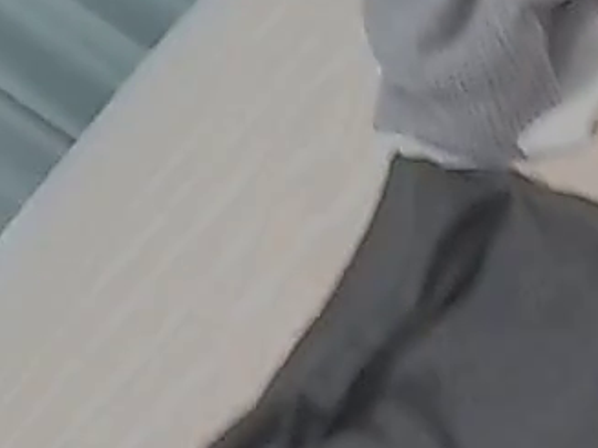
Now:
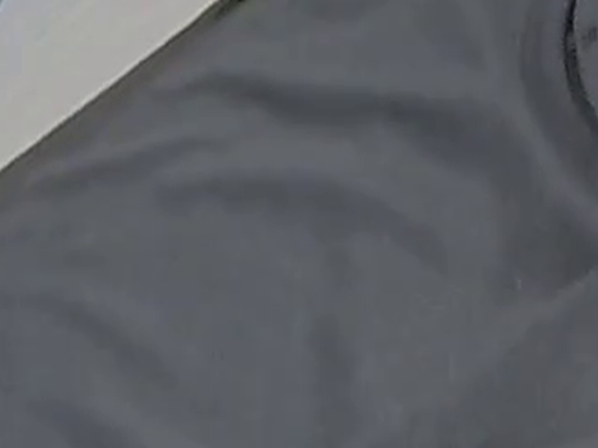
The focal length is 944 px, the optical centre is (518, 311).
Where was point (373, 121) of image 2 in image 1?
out of view
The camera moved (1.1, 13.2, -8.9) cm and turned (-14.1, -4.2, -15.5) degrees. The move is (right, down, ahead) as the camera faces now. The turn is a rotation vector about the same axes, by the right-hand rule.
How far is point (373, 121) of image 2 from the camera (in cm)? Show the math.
In image 1: out of view, so can't triangulate
Estimated depth ≈ 28.1 cm
